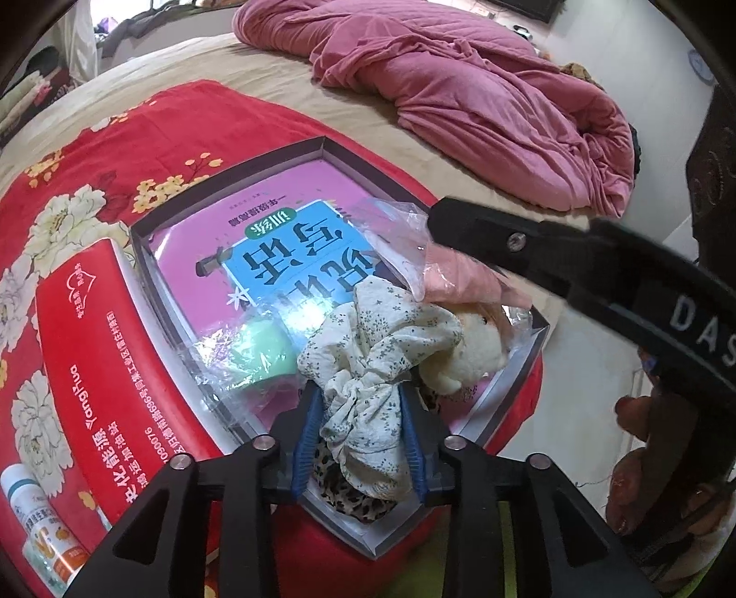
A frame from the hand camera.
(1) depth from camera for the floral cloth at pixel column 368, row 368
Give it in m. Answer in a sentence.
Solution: In camera coordinates, the floral cloth at pixel column 368, row 368 has a depth of 0.108 m.
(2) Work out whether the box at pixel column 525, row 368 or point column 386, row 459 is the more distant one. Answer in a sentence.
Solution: Comparing how far the box at pixel column 525, row 368 and point column 386, row 459 are from the camera, the farther is the box at pixel column 525, row 368.
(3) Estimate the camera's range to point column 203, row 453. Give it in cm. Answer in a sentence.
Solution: Looking through the camera, point column 203, row 453 is about 8.7 cm away.
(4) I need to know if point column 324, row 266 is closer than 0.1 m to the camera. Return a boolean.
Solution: false
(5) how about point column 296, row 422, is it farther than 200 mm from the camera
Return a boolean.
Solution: false
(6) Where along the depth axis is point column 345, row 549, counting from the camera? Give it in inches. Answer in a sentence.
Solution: The z-distance from the camera to point column 345, row 549 is 5.3 in.
